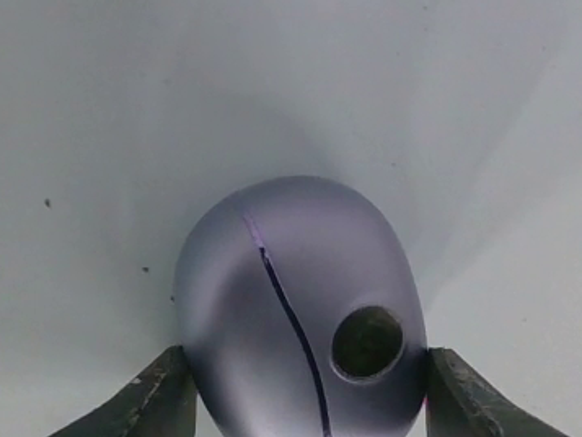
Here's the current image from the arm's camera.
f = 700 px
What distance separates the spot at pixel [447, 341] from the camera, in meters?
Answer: 0.166
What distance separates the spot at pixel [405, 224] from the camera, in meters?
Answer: 0.156
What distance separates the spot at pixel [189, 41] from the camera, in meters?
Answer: 0.137
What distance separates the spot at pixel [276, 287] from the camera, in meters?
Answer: 0.126
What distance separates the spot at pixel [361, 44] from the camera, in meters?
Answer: 0.145
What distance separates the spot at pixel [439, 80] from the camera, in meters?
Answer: 0.151
